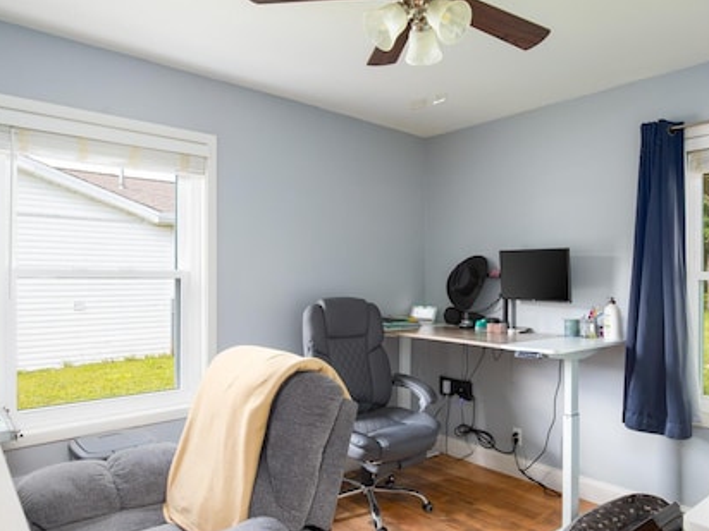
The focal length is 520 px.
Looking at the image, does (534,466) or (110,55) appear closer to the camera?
(110,55)

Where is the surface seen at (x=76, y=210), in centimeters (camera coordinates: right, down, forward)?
(-135, -27, 274)

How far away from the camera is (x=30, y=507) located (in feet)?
5.67

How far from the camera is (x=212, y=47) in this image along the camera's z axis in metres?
2.60

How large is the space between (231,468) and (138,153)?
180 centimetres

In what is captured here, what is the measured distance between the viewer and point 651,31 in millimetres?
2232

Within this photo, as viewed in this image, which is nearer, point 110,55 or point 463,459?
point 110,55

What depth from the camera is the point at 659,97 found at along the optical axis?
8.89 feet

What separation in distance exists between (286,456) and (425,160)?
3.00 metres

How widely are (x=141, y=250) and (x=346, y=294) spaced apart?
1.30 m

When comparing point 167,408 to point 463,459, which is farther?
point 463,459

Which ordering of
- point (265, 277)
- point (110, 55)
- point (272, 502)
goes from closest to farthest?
1. point (272, 502)
2. point (110, 55)
3. point (265, 277)

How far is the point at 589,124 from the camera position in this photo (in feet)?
9.91

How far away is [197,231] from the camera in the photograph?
299 cm

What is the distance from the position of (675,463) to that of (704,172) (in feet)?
5.06

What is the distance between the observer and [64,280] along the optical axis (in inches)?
106

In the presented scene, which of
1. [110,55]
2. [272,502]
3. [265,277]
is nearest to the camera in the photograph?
[272,502]

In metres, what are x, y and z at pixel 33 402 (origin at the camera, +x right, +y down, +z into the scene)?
(-1.49, 0.65, 2.60)

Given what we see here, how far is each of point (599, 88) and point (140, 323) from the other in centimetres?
288

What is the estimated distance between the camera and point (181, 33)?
247cm

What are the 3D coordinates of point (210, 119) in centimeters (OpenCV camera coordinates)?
(-78, -80, 301)

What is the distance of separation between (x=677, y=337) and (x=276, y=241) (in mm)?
2286

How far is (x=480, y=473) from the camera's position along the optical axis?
3.39m
